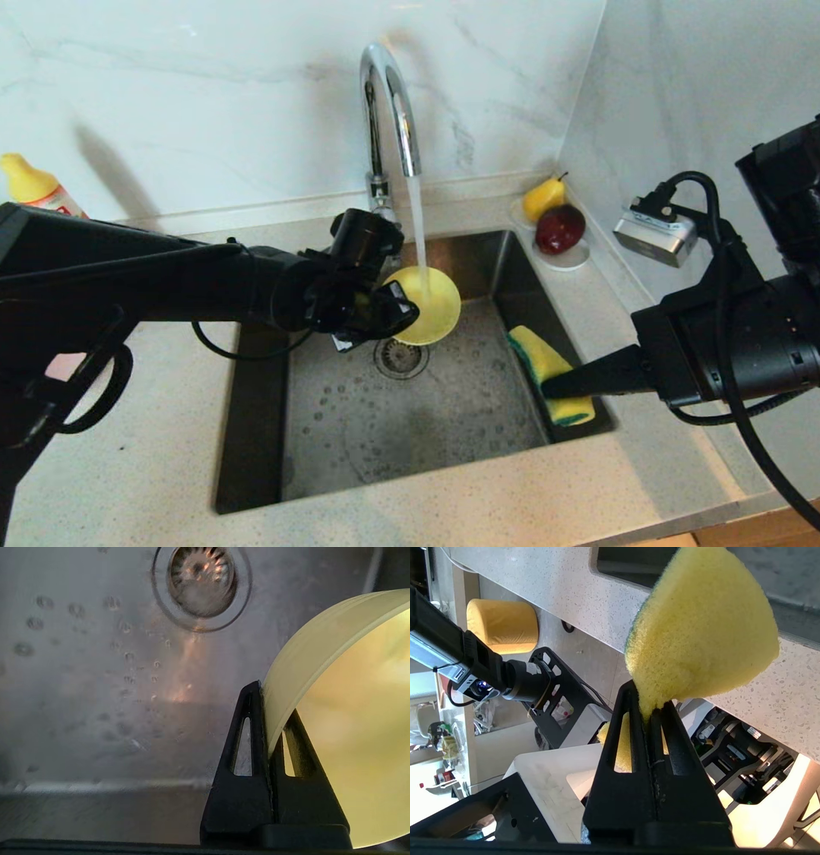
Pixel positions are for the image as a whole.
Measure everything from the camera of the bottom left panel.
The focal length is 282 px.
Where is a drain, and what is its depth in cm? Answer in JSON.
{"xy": [201, 581], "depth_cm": 34.3}
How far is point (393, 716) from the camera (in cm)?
16.0
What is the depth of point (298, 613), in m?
0.397
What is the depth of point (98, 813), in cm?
31.3
